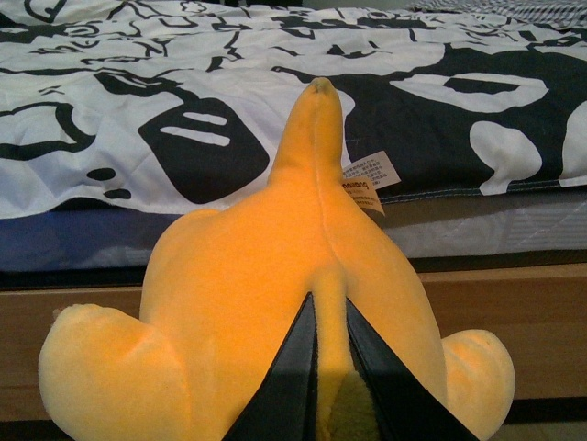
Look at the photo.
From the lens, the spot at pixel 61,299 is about 11.0 inches away.
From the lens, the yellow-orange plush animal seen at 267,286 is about 4.4 inches away.
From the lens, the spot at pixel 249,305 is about 4.3 inches away.
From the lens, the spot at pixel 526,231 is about 11.1 inches away.
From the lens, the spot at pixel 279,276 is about 4.5 inches away.
